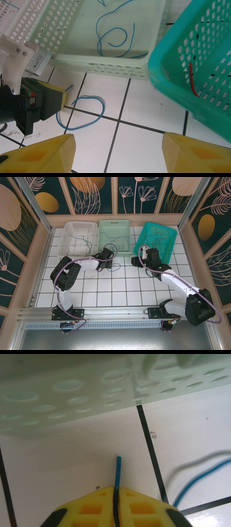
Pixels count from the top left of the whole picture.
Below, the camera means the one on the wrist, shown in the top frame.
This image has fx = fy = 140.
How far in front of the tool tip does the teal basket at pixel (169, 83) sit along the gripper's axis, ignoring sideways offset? 4.6 cm
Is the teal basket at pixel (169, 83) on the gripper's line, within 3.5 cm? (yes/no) no
